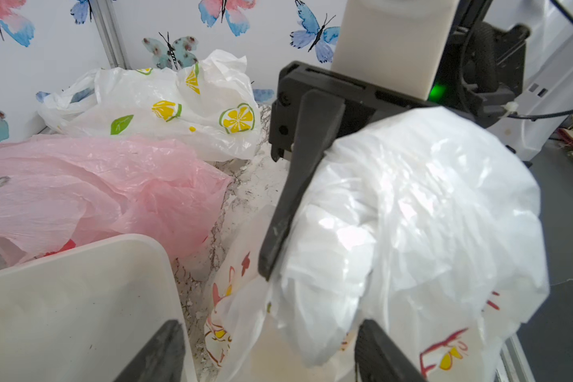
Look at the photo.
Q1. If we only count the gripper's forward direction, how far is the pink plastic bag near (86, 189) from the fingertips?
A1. around 18.6 centimeters

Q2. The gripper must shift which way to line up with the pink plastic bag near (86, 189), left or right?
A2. left

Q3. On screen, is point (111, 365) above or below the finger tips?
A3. below

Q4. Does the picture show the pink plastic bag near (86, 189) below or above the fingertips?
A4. above

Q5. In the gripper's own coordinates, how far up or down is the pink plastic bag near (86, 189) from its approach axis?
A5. 5.2 centimeters down

